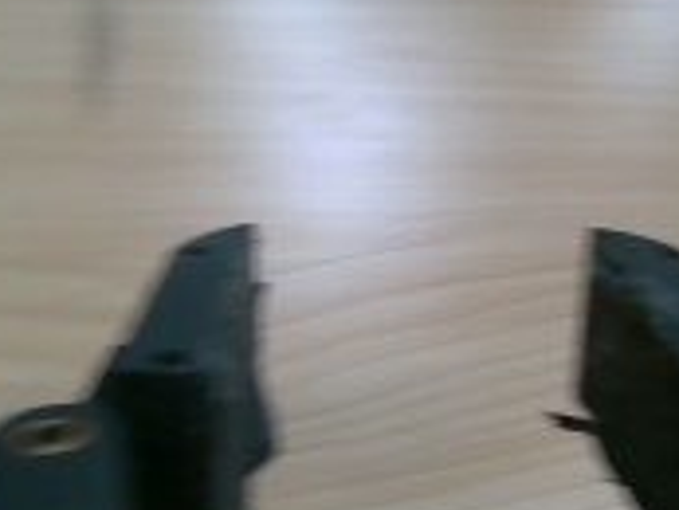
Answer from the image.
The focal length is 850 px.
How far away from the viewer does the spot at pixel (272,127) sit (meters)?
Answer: 0.238m
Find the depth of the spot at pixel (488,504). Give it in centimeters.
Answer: 15.6cm
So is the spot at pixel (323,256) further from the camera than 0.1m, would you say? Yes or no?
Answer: yes
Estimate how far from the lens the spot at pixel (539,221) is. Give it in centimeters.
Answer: 22.3cm
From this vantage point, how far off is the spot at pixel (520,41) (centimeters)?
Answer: 30.0cm
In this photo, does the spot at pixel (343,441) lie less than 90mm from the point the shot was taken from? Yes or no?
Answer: no
